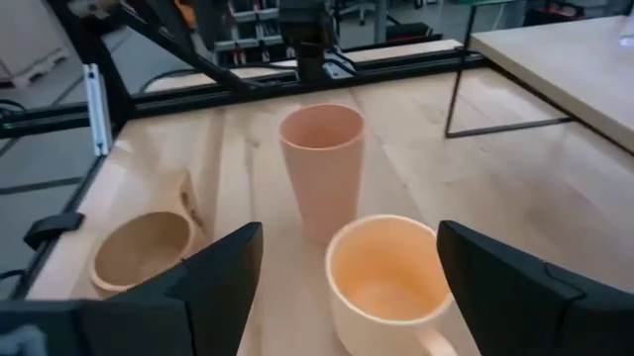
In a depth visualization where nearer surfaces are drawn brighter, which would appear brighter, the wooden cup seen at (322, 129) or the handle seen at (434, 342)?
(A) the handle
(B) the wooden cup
(A)
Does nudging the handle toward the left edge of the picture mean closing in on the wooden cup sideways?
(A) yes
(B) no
(A)
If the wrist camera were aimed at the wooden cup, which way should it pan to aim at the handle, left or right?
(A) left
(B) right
(B)
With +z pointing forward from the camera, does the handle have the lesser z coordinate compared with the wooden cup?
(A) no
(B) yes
(B)
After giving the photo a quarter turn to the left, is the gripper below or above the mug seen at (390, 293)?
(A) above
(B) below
(B)
